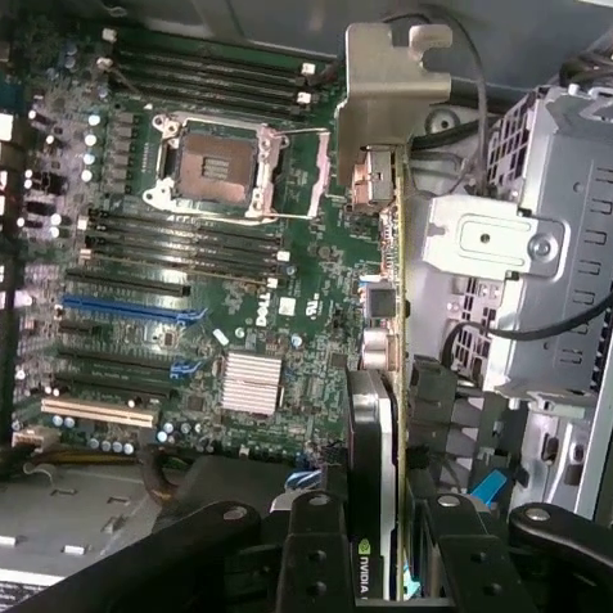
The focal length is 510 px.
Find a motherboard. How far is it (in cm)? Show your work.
Pixel: (206, 273)
Endpoints: (189, 449), (216, 44)
Span in pixels = √((216 − 189)² + (449 − 44)²) = 406 px
Real span ≈ 31.0 cm
Depth = focal length × real span / span in pixels = 510 × 31.0 / 406 = 38.9 cm
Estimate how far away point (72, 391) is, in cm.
39.4
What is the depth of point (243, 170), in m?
0.38
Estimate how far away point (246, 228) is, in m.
0.38
